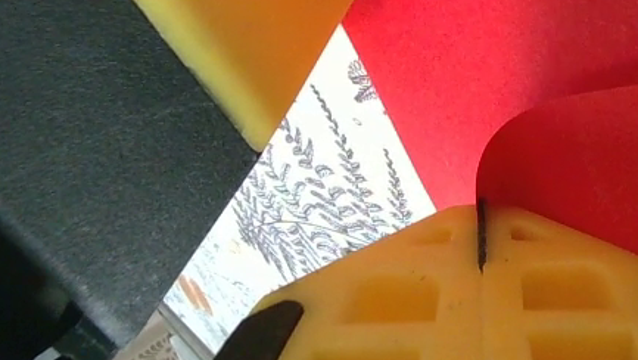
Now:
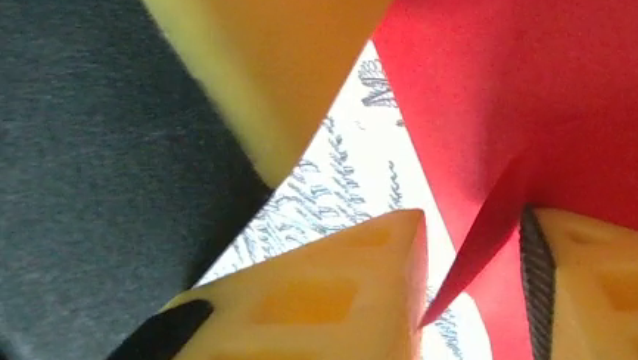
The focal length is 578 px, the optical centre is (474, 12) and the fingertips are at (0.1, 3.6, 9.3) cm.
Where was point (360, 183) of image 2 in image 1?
[364, 176]
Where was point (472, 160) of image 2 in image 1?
[449, 146]
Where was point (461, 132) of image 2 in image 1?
[436, 121]
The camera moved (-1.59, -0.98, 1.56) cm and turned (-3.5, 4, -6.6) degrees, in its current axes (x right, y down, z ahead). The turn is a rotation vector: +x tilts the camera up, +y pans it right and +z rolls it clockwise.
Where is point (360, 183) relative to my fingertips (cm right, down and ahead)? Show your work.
Same point in image 1: (364, 176)
Lens distortion: small
Without the rotation = (364, 176) rotated by (3.5, -4, 6.6) degrees = (307, 125)
Disparity in y = 125 − 183 = -58 px
Pixels from centre = 125 − 12 = 113 px
Depth = (focal length × move down − pixels from centre × move ahead) ÷ disparity = (578 × (-0.98) − 113 × 1.56) ÷ (-58) = (-566.44 − 176.28) ÷ (-58) = -742.72 ÷ (-58) = 12.8 cm
Right of the camera = (x − centre x) × depth ÷ focal length = (360 − 474) × 12.8 ÷ 578 = -2.5 cm
Down from the camera = (y − centre y) × depth ÷ focal length = (183 − 12) × 12.8 ÷ 578 = 3.8 cm
Offset = (right, down, depth) − fingertips = (-2.5, 3.8, 12.8) − (0.1, 3.6, 9.3) = (-2.6, 0.2, 3.5) cm
Between the fingers? no
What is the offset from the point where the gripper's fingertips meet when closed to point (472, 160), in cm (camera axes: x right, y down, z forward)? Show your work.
Same point in image 1: (449, 146)
Lens distortion: small
Without the rotation = (449, 146) rotated by (3.5, -4, 6.6) degrees = (396, 104)
Disparity in x = 396 − 472 = -76 px
Pixels from centre = 396 − 474 = -78 px
Depth = (focal length × move right − pixels from centre × move ahead) ÷ disparity = (578 × (-1.59) − (-78) × 1.56) ÷ (-76) = (-919.02 − (-121.68)) ÷ (-76) = -797.34 ÷ (-76) = 10.5 cm
Right of the camera = (x − centre x) × depth ÷ focal length = (472 − 474) × 10.5 ÷ 578 = 0.0 cm
Down from the camera = (y − centre y) × depth ÷ focal length = (160 − 12) × 10.5 ÷ 578 = 2.7 cm
Offset = (right, down, depth) − fingertips = (0.0, 2.7, 10.5) − (0.1, 3.6, 9.3) = (-0.1, -0.9, 1.2) cm
Between the fingers? maybe
